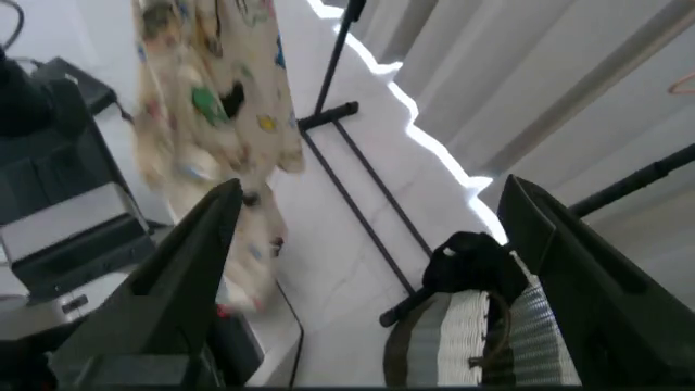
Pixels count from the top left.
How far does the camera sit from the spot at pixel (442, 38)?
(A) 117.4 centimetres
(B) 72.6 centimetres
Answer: A
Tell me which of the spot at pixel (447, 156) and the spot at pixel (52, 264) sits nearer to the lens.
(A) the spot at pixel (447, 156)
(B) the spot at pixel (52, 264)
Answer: B
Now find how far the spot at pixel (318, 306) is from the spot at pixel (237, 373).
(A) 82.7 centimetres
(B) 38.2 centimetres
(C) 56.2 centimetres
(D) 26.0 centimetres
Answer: B
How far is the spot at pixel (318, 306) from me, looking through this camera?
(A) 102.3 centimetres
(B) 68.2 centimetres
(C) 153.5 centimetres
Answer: A
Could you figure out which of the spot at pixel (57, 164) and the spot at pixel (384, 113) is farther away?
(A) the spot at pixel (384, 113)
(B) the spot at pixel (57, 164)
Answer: A
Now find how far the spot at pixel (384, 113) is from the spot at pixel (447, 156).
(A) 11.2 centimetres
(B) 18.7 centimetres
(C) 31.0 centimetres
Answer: C
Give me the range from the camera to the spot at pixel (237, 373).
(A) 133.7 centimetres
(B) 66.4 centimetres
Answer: B
